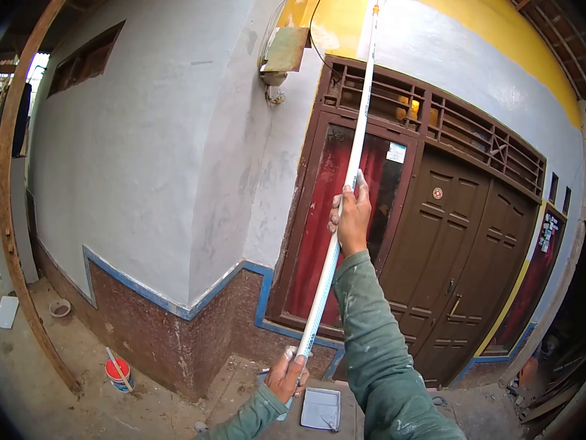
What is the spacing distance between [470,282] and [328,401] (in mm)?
1343

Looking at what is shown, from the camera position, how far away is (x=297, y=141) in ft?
4.077

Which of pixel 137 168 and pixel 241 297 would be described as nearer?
pixel 137 168

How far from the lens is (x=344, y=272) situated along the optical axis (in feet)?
1.284

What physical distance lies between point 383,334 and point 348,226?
0.645 ft

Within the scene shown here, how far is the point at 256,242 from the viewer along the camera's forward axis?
1.377m

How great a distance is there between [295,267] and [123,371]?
52.41 inches

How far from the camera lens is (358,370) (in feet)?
1.063

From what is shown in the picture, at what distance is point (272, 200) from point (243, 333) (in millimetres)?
1011

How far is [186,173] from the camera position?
2.312ft

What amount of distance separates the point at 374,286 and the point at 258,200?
1051mm

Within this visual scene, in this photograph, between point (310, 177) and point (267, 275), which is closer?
point (310, 177)

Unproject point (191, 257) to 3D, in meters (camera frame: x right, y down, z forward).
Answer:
(-0.380, 0.138, 0.780)

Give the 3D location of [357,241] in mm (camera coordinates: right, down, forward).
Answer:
(110, 36, 377)

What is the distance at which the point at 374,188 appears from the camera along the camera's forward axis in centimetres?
129.2

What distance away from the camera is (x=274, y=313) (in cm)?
143.5

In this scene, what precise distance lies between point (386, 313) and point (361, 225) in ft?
0.529

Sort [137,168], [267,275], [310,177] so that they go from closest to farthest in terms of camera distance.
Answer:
[137,168]
[310,177]
[267,275]

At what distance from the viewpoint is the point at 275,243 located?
4.469 feet

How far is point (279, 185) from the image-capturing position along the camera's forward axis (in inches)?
50.61

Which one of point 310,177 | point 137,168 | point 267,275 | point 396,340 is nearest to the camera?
point 396,340

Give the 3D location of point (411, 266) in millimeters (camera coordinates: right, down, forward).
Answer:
(743, 290, 1267)

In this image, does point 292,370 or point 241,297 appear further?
point 241,297
